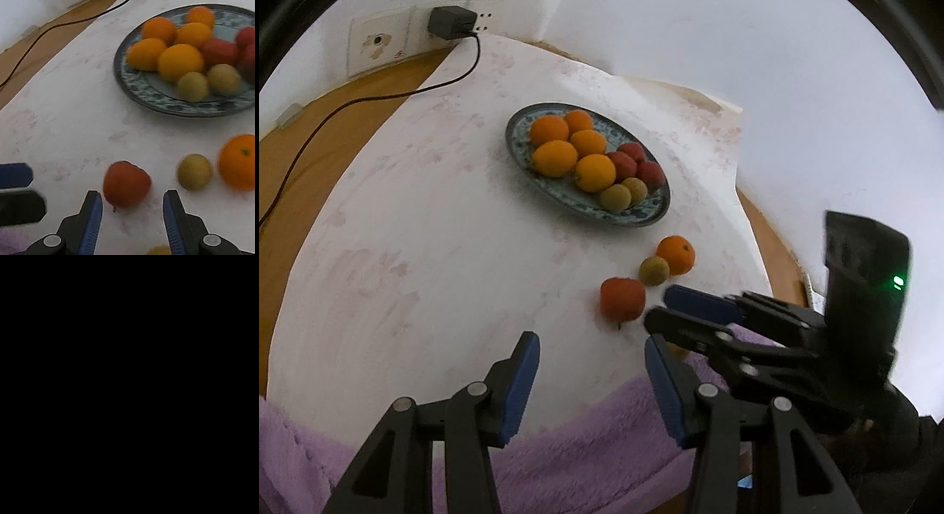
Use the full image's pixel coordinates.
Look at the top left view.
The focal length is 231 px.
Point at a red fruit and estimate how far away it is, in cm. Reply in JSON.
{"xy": [127, 184], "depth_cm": 14.0}
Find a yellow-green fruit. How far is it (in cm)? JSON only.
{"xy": [194, 172], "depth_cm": 13.4}
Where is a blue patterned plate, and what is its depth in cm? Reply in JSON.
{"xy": [145, 85], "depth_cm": 20.8}
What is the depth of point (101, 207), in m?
0.111
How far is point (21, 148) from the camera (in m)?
0.227
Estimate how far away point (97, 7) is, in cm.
38.2
